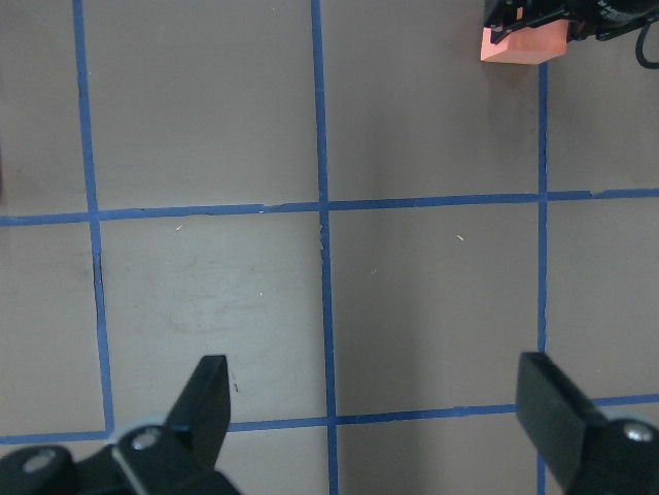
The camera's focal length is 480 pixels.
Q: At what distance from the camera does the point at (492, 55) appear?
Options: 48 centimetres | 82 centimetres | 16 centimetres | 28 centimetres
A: 48 centimetres
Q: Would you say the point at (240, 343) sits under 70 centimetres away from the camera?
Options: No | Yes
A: Yes
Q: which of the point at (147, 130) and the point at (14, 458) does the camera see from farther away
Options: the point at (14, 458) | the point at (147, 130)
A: the point at (147, 130)
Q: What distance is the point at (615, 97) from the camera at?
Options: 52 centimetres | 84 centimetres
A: 52 centimetres
